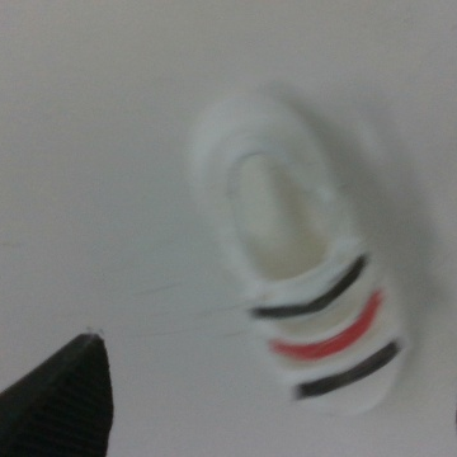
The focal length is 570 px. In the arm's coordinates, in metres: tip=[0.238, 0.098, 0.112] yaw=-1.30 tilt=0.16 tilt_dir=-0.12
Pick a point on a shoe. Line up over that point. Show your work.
Shoe: at (333, 343)
Where the gripper would land: (255, 250)
Offset right in the picture ≈ 0.028 m
Offset up in the picture ≈ -0.031 m
Picture right, in the arm's axes = (cos(yaw), sin(yaw)) = (cos(-1.30), sin(-1.30)) = (0.267, -0.964)
Picture up, in the arm's axes = (-sin(yaw), cos(yaw)) = (0.964, 0.267)
Move = offset right * picture right + offset up * picture up = 0.028 * (0.267, -0.964) + (-0.031) * (0.964, 0.267) = (-0.022, -0.035) m
Target = tip + move = (0.238, 0.098) + (-0.022, -0.035) = (0.216, 0.063) m
Length of the move = sqrt((-0.022)^2 + (-0.035)^2) = 0.041 m
Lined up before moving (within 0.02 m)? 0.041 >= 0.02, so no
